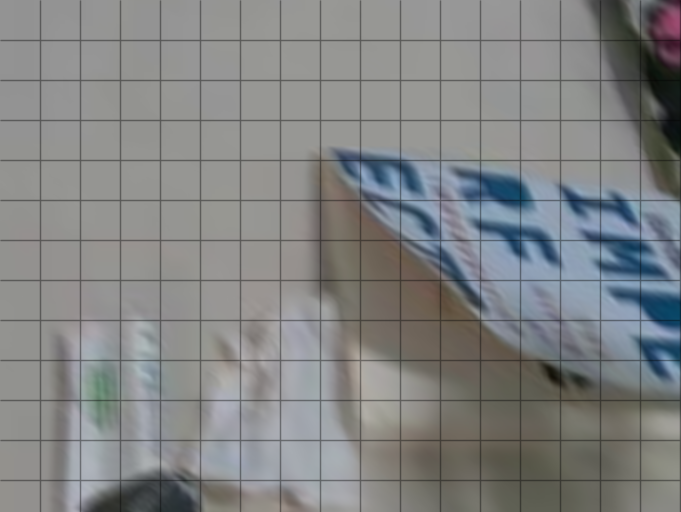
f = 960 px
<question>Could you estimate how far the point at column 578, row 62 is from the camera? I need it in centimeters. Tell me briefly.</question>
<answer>Roughly 52.8cm from the viewpoint.</answer>
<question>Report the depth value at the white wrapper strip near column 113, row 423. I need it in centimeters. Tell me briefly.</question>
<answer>33.1cm from the camera.</answer>
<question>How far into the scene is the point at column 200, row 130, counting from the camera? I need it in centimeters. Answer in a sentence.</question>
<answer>The point at column 200, row 130 sits about 41.1cm away.</answer>
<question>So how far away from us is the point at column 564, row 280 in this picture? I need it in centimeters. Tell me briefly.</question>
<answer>Somewhere near 40.9cm.</answer>
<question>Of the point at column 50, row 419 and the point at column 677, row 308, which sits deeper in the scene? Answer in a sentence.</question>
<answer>It's the point at column 677, row 308.</answer>
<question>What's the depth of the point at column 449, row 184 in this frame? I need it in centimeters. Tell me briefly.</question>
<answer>Approximately 43.2cm.</answer>
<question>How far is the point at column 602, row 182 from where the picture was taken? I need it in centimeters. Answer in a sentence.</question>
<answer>It's 48.5cm away.</answer>
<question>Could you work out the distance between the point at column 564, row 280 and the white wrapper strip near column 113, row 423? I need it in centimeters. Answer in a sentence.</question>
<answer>It's about 19.7cm.</answer>
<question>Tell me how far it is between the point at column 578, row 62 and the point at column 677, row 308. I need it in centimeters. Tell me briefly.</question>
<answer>About 16.9cm, straight-line.</answer>
